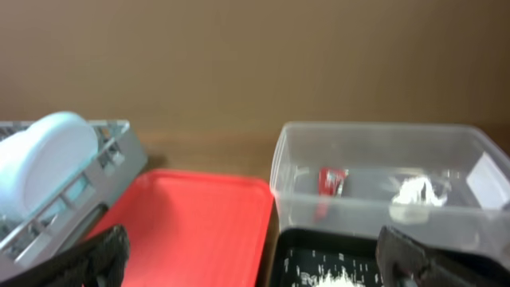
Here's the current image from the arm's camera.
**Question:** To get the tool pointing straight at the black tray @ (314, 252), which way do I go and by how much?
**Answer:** 9 cm to the right; 23 cm down.

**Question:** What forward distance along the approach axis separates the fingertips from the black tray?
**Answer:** 20 cm.

